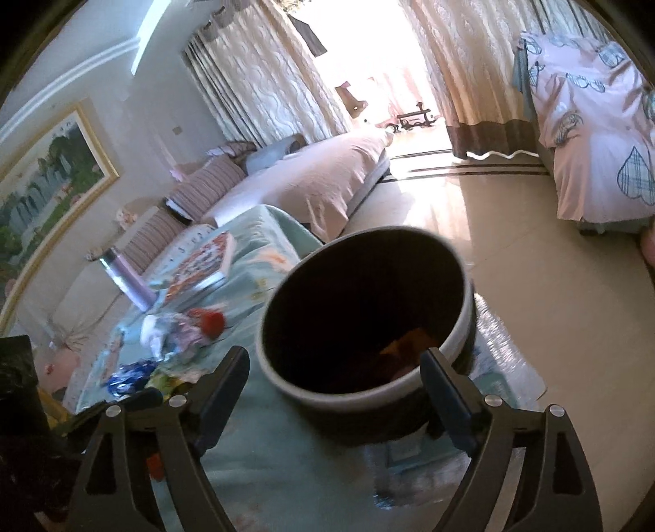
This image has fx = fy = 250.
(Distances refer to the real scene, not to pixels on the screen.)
What's the as-the-crow-flies distance from pixel (213, 146) to pixel (465, 187)?
2.50 m
Pixel (242, 251) nearer to the lens than pixel (167, 144)? True or false?
True
Is it the case that pixel (512, 246) is closer to the camera than pixel (465, 187)? True or false?
True
Say whether pixel (321, 121) is located less than 4 m from the camera that shot this. True or false?
True
